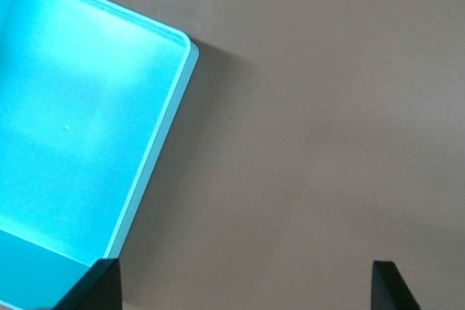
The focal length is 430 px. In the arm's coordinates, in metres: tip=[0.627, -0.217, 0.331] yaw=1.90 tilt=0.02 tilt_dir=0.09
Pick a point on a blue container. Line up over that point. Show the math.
Blue container: pixel (51, 86)
Going straight down, the gripper lands at: (265, 147)
Offset right in the image ≈ -0.248 m
Offset up in the image ≈ 0.074 m
Image right, in the arm's axes = (cos(yaw), sin(yaw)) = (cos(1.90), sin(1.90)) = (-0.323, 0.946)
Image up, in the arm's axes = (-sin(yaw), cos(yaw)) = (-0.946, -0.323)
Move = offset right * image right + offset up * image up = -0.248 * (-0.323, 0.946) + 0.074 * (-0.946, -0.323) = (0.010, -0.259) m
Target = tip + move = (0.627, -0.217) + (0.010, -0.259) = (0.637, -0.476) m
Distance to move = sqrt(0.010^2 + (-0.259)^2) = 0.259 m
Lined up already (within 0.02 m)? 0.259 >= 0.02, so no
